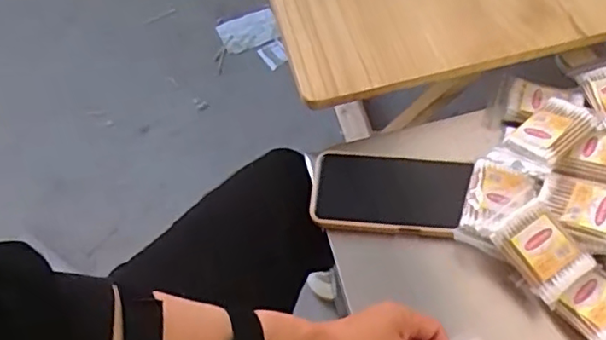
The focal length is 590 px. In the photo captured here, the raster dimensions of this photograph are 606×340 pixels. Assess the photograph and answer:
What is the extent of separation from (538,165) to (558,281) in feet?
0.353

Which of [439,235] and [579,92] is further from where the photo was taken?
[579,92]

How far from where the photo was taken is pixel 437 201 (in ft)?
1.758

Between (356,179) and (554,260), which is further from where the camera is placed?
(356,179)

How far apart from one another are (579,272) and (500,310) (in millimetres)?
79

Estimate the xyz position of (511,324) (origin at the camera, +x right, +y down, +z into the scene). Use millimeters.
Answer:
(186, 137, 528)

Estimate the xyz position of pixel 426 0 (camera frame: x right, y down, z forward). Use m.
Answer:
(0.135, -0.186, 0.636)

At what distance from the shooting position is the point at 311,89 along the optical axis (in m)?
0.568

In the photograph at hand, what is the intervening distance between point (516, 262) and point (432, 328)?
4.12 inches

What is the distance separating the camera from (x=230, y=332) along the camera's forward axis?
14.75 inches

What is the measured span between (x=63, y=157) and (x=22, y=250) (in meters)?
0.952

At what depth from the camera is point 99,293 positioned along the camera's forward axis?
0.335 m

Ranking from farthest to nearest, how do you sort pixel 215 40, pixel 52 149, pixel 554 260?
pixel 215 40 > pixel 52 149 > pixel 554 260

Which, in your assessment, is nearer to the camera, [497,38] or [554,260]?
[554,260]

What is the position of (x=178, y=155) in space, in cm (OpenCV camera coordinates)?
(-25.4, -3.1, 123.5)

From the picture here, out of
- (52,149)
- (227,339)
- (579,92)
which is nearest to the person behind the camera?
(227,339)

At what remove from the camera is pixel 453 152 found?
2.011ft

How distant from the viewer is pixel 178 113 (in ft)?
4.083

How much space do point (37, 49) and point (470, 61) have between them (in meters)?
1.058

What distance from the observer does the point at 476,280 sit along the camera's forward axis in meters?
0.541

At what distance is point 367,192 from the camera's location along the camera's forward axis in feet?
1.829

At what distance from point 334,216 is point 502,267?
0.158m

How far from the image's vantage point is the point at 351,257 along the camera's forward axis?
56.4 centimetres
